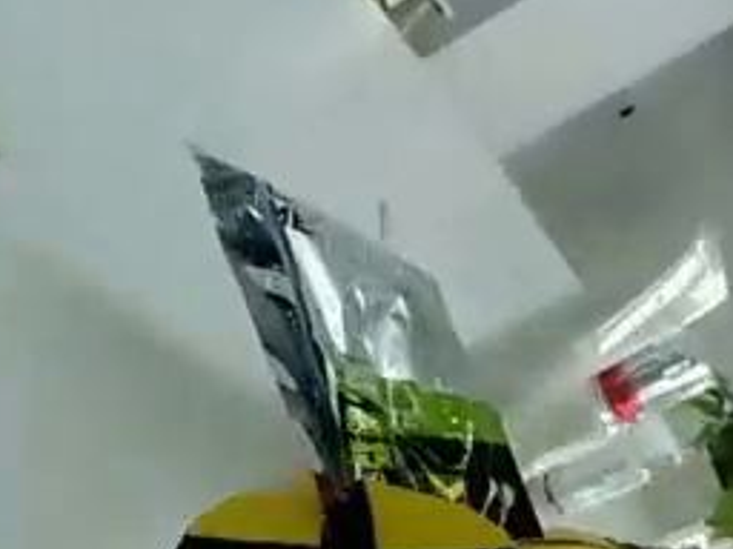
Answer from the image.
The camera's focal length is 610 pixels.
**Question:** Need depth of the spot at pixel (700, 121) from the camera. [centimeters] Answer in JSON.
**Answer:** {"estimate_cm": 292.6}

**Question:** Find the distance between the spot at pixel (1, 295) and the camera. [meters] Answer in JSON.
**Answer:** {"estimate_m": 0.157}

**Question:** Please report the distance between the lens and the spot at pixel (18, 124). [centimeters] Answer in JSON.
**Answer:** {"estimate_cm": 18.8}

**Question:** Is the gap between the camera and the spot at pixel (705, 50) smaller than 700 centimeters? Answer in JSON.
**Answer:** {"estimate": true}

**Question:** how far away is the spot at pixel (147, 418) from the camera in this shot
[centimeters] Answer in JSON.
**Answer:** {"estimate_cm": 18.6}

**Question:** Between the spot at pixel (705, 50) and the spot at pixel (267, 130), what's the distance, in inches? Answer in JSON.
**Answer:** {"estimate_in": 147.5}

